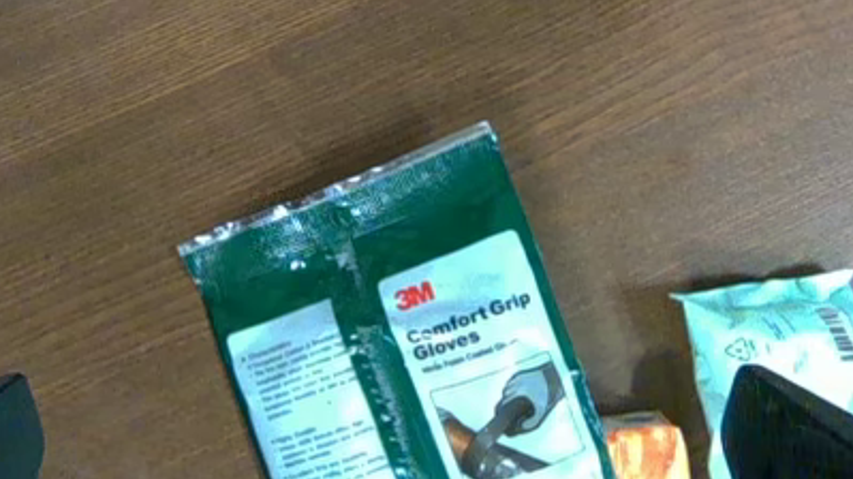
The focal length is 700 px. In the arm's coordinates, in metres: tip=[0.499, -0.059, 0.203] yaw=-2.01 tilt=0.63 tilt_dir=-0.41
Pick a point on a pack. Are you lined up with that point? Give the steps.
Pack: pixel (407, 373)
Going straight down, the gripper lands at: (391, 327)
Error right in the picture: about 0.006 m
Error up in the picture: about -0.018 m
Picture right, in the arm's axes = (cos(yaw), sin(yaw)) = (cos(-2.01), sin(-2.01)) = (-0.425, -0.905)
Picture up, in the arm's axes = (-sin(yaw), cos(yaw)) = (0.905, -0.425)
Move = error right * picture right + error up * picture up = 0.006 * (-0.425, -0.905) + (-0.018) * (0.905, -0.425) = (-0.019, 0.002) m
New position = tip + move = (0.499, -0.059) + (-0.019, 0.002) = (0.480, -0.057) m
Distance to move = sqrt((-0.019)^2 + 0.002^2) = 0.019 m
Lined up (within 0.02 m)? 0.019 < 0.02, so yes
